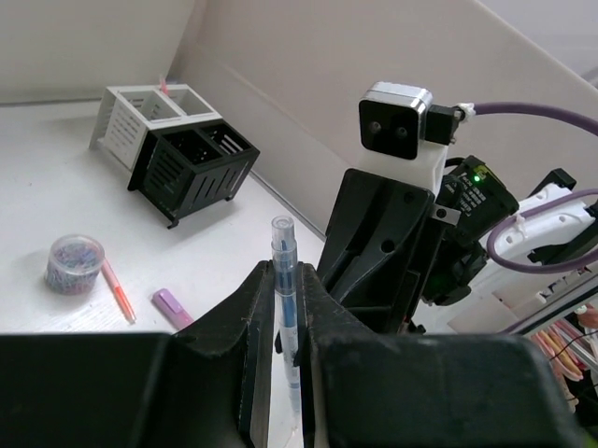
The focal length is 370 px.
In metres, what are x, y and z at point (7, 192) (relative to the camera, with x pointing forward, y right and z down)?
(0.507, -0.413, -0.051)

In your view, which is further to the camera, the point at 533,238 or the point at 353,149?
the point at 353,149

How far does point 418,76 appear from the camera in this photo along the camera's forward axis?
721 mm

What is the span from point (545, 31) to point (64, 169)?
1215 millimetres

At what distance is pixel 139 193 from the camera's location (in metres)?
0.642

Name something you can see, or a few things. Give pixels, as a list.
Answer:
- black mesh organiser [206, 182]
- white mesh box [120, 131]

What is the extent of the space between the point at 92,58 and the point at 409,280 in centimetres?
77.0

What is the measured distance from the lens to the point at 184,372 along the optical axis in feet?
0.129

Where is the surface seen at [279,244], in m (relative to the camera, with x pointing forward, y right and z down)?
(0.139, -0.008, 0.006)

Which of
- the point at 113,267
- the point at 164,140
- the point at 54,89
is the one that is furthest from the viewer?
the point at 54,89

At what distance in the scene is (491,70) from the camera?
665mm

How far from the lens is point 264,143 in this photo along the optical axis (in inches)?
36.51

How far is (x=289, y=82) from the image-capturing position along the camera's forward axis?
2.788 ft

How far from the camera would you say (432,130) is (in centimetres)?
23.1

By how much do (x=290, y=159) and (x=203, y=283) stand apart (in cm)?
43.6

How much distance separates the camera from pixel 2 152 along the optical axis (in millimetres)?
546

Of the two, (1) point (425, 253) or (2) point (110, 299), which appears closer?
(1) point (425, 253)

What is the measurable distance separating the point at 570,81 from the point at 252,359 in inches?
30.67
